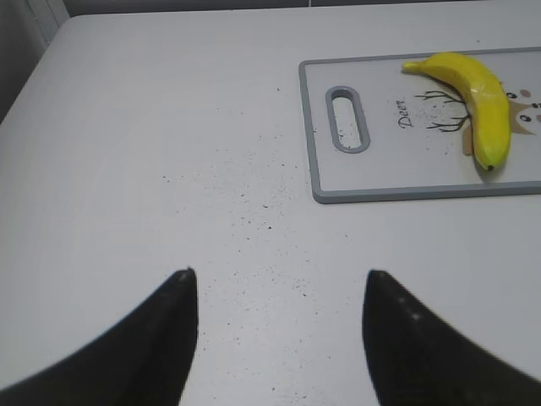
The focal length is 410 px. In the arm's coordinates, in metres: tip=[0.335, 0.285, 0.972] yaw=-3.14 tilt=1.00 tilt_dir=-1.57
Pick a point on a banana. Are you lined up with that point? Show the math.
Banana: pixel (478, 85)
Where the gripper would land if it went straight down: below the image
Error right in the image ≈ 0.217 m
Error up in the image ≈ 0.315 m
Image right, in the arm's axes = (cos(yaw), sin(yaw)) = (cos(-3.14), sin(-3.14)) = (-1.000, -0.002)
Image up, in the arm's axes = (-sin(yaw), cos(yaw)) = (0.002, -1.000)
Move = error right · image right + error up · image up = 0.217 · (-1.000, -0.002) + 0.315 · (0.002, -1.000) = (-0.216, -0.315) m
Goal = tip + move = (0.335, 0.285) + (-0.216, -0.315) = (0.119, -0.030) m
Length of the move = √((-0.216)² + (-0.315)²) = 0.382 m
Lined up (within 0.02 m)? 0.382 ≥ 0.02, so no
